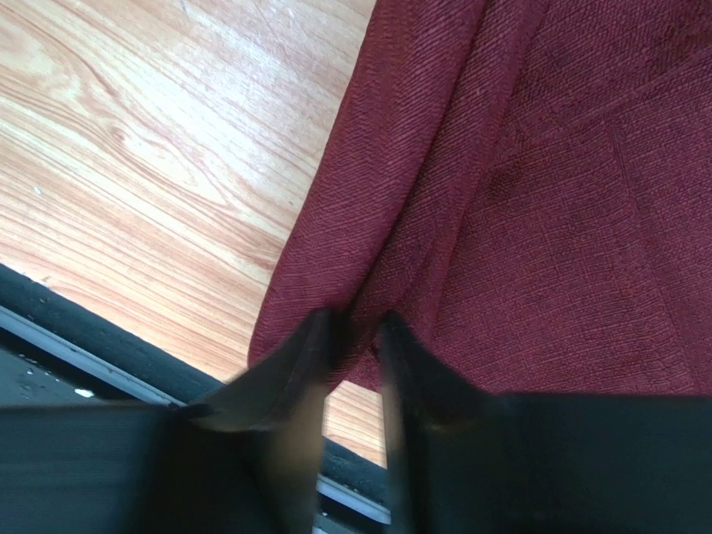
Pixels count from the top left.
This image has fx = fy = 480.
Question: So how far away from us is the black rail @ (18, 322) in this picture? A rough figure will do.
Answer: approximately 207 millimetres

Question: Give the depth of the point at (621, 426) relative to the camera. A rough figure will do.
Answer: approximately 33 millimetres

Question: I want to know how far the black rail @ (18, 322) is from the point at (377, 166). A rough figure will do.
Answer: approximately 179 millimetres

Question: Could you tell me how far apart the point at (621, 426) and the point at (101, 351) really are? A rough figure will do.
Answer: approximately 222 millimetres

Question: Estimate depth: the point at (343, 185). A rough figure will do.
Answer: approximately 135 millimetres

